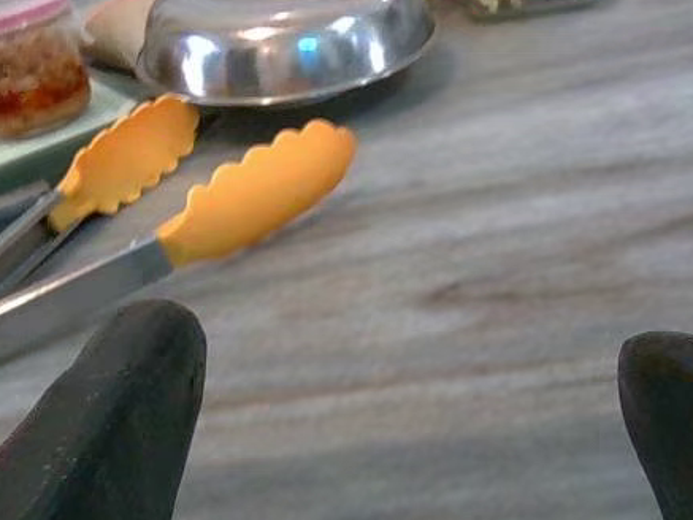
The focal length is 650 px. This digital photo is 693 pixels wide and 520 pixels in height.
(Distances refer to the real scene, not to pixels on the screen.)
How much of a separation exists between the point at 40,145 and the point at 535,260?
249 millimetres

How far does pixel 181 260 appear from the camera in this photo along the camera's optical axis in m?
0.229

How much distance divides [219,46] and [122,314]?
251 millimetres

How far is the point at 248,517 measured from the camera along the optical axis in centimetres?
15.1

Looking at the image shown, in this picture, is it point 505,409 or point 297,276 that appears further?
point 297,276

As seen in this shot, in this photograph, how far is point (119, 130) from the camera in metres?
0.292

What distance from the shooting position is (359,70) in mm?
314

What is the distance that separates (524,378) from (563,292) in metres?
0.039

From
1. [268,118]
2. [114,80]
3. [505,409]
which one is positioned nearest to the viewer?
[505,409]

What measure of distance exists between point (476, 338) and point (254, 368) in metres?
0.067

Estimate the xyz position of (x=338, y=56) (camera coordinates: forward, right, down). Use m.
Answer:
(0.312, -0.003, -0.096)

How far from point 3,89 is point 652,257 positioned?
29.9 centimetres

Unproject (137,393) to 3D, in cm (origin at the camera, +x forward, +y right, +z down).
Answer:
(7.4, -2.4, 1.5)

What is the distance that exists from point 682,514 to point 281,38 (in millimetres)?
278

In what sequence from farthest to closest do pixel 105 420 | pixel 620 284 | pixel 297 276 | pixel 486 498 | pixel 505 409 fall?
1. pixel 297 276
2. pixel 620 284
3. pixel 505 409
4. pixel 486 498
5. pixel 105 420

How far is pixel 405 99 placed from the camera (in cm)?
34.2

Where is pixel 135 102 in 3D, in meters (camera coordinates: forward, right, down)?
(0.358, -0.113, -0.084)

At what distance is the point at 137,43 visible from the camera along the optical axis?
42.7 cm

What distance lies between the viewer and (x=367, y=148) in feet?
0.988

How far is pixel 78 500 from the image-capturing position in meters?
0.060

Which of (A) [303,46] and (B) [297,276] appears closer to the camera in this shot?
(B) [297,276]

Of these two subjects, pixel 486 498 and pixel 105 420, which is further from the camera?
pixel 486 498

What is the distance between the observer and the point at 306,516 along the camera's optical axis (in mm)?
148
